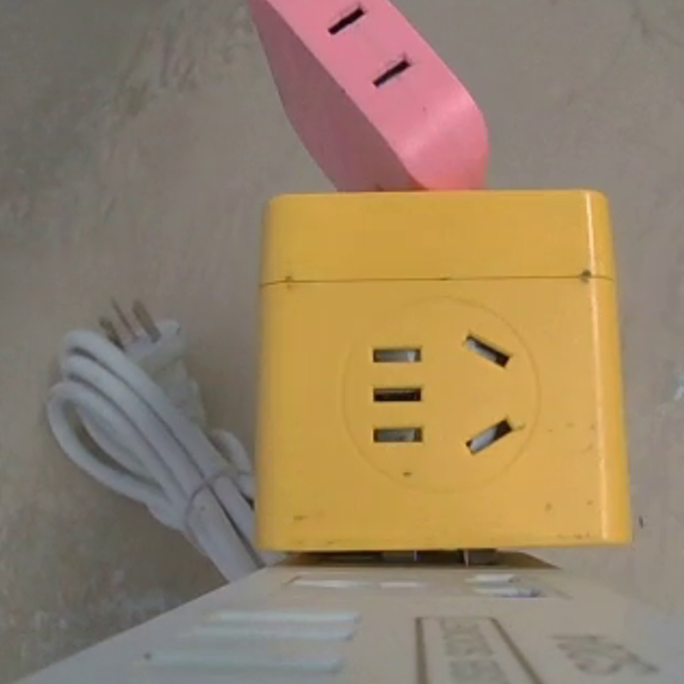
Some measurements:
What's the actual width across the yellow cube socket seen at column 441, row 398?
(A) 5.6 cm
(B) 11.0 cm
A
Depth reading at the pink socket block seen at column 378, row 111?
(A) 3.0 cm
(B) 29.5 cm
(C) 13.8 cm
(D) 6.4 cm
C
